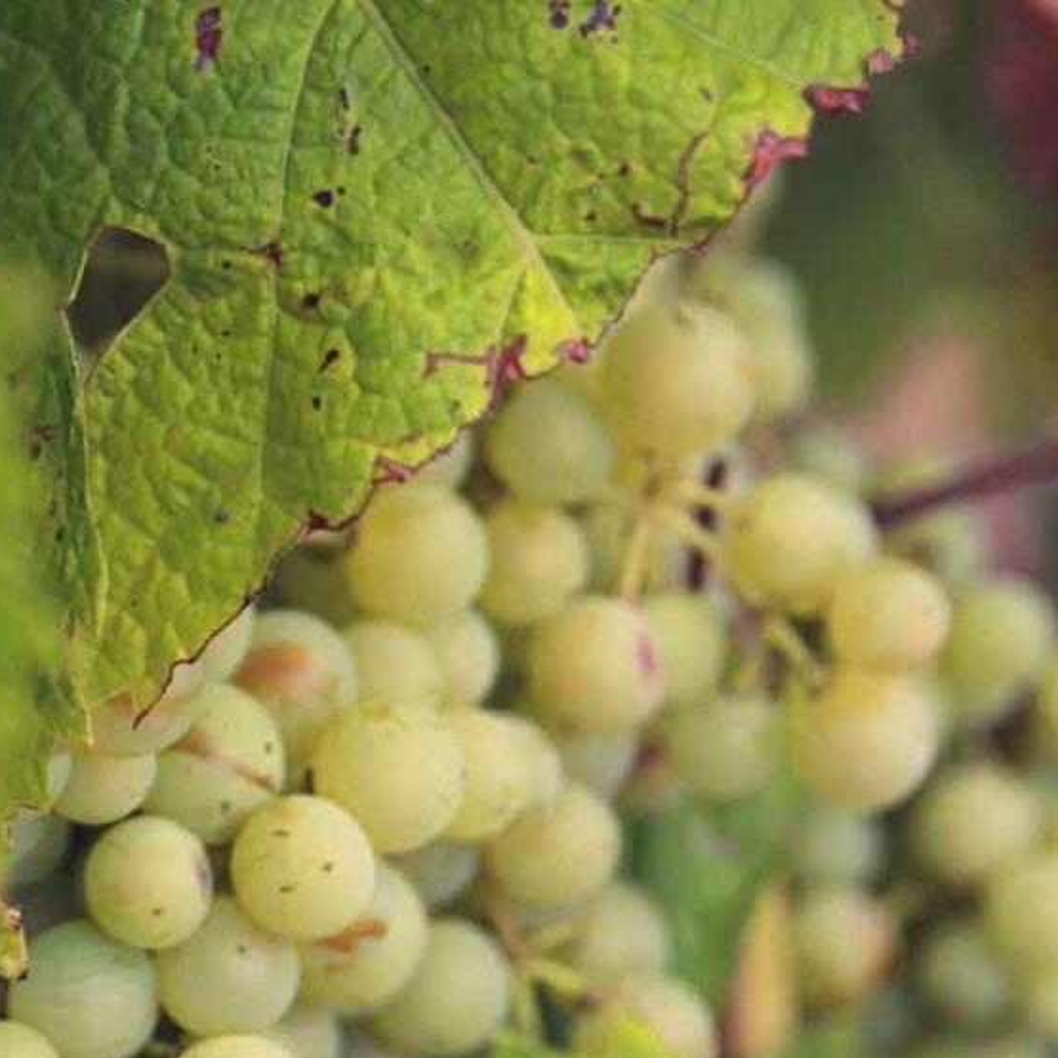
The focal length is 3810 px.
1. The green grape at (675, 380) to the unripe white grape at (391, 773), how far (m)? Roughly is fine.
0.05 m
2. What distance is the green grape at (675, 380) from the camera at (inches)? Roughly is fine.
14 in
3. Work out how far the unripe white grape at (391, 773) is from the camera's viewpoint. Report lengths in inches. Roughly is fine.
13 in
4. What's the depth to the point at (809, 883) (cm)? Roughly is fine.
42 cm
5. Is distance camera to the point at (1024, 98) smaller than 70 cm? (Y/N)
Y
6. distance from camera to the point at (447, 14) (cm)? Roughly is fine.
31 cm
